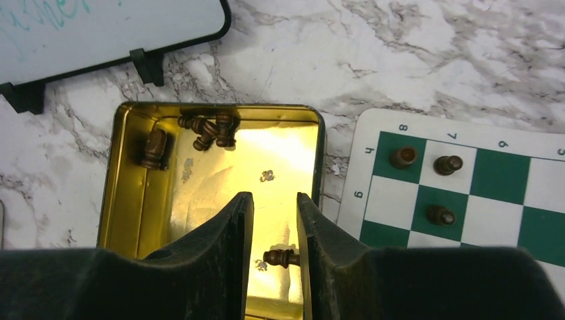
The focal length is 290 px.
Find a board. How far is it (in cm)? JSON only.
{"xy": [503, 193], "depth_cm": 21.8}
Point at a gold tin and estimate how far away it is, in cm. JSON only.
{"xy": [161, 201], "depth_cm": 27.4}
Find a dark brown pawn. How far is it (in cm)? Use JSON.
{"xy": [154, 150], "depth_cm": 26.4}
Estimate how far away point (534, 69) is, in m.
0.22
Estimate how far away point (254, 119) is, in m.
0.26
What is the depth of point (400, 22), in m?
0.25
